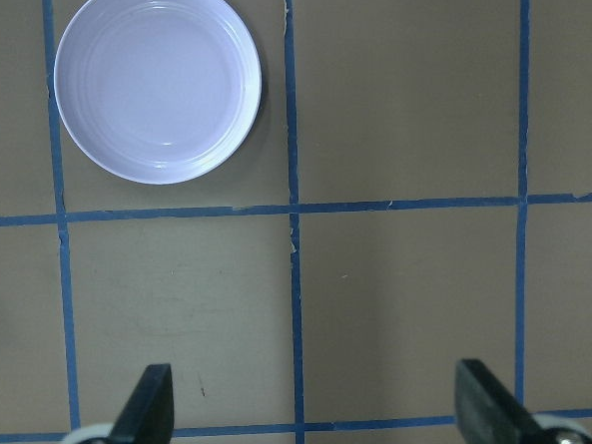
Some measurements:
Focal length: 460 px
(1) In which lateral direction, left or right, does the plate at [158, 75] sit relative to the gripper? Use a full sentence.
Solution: With the gripper as reference, the plate at [158, 75] sits to the left.
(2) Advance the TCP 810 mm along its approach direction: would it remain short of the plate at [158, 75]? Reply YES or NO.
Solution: NO
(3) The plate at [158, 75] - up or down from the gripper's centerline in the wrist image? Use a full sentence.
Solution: Aiming the end effector at the plate at [158, 75] requires, in the camera image, a move up.
